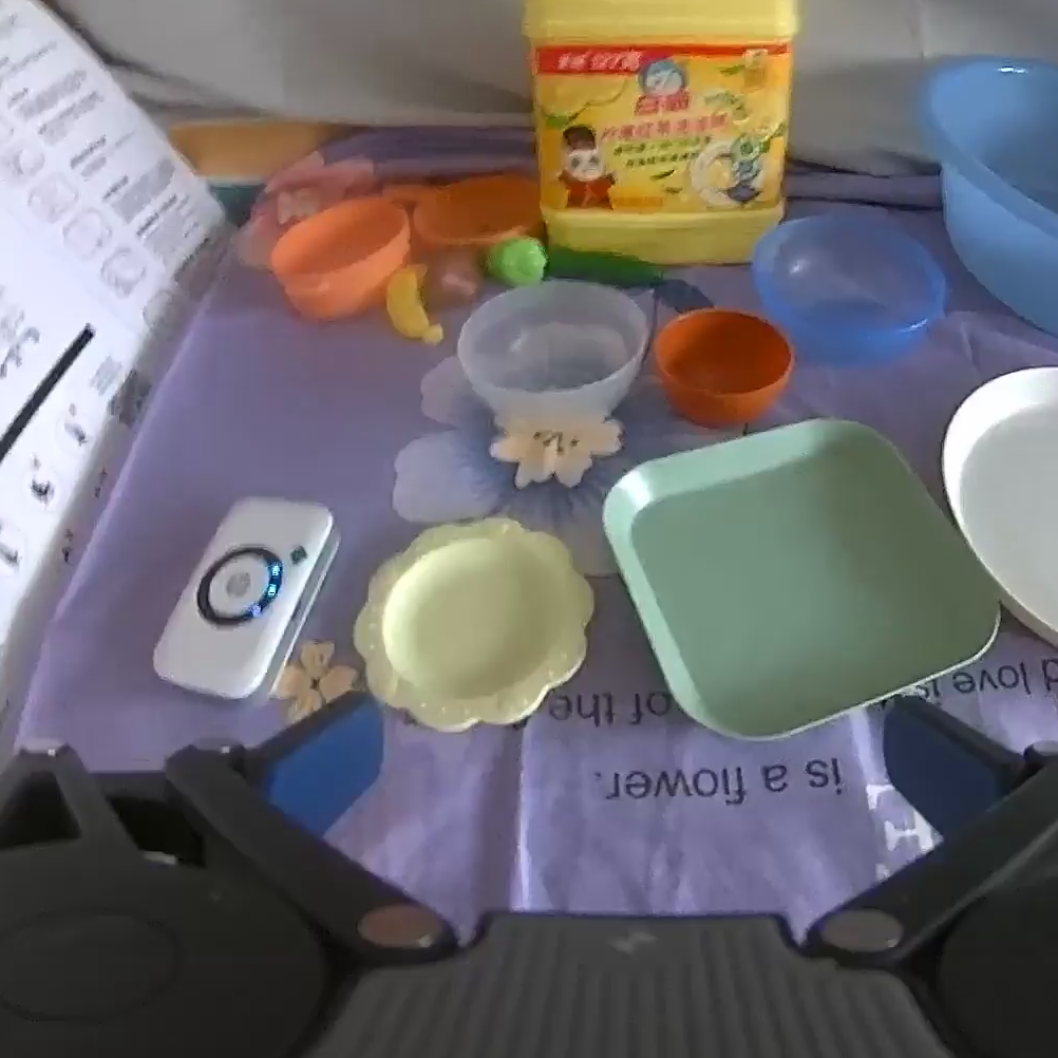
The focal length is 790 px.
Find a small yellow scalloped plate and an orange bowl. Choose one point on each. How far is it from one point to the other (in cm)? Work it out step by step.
Small yellow scalloped plate: at (472, 625), depth ~ 31.4 cm
Orange bowl: at (724, 363), depth ~ 39.3 cm
Offset in the image plane ~ 16.5 cm
Depth offset = 39.3 - 31.4 = 7.9 cm
Straight-line distance = sqrt(offset in the image plane**2 + depth offset**2) = sqrt(16.5**2 + 7.9**2) = 18.3 cm
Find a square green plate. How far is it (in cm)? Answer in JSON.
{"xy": [800, 582], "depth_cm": 32.2}
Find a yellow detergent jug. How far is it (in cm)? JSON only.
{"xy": [660, 62], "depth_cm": 37.2}
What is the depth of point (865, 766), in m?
0.270
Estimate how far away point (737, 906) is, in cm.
24.0
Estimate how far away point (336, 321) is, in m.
0.454
